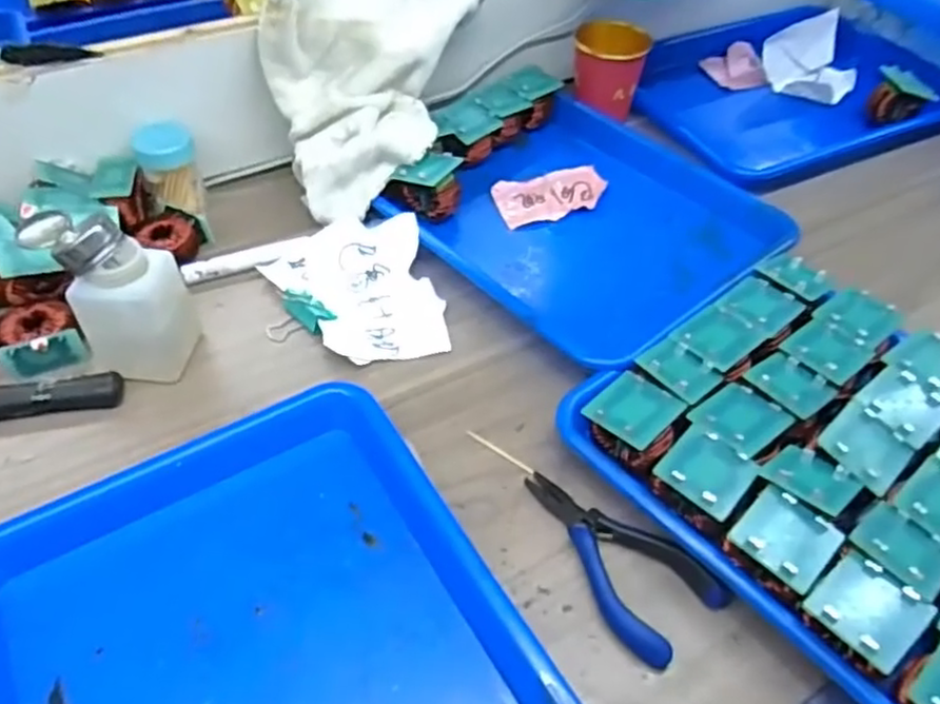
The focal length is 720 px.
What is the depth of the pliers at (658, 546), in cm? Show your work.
Edge pixels: (524, 479), (731, 599)
Actual size across the view ≈ 13.6 cm
Apparent size = √((731 - 524)² + (599 - 479)²) = 239 px
Distance from the camera = focal length × actual size / apparent size = 720 × 13.6 / 239 = 41.0 cm
